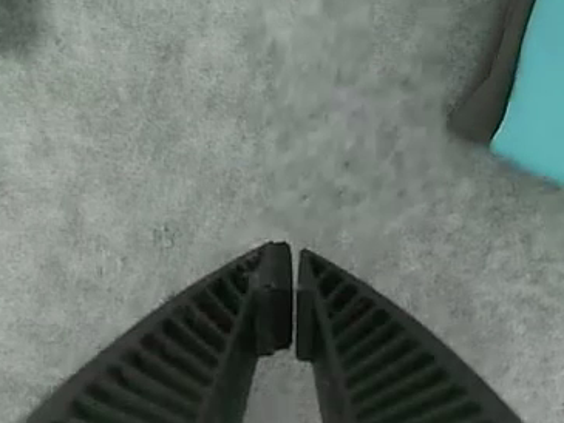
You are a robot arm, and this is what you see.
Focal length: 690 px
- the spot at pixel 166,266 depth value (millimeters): 265
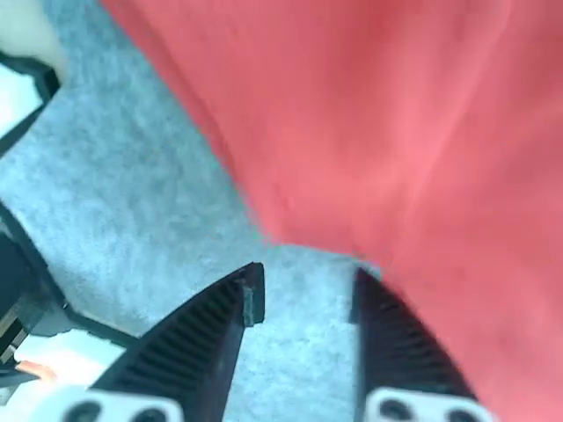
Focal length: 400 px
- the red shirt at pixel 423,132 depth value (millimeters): 127
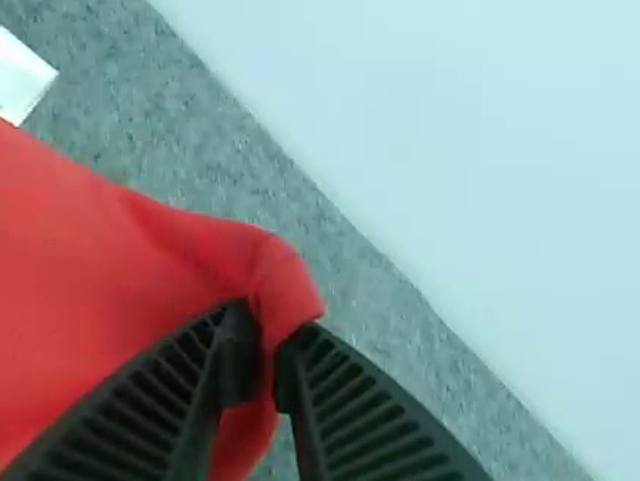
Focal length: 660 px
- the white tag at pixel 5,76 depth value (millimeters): 217
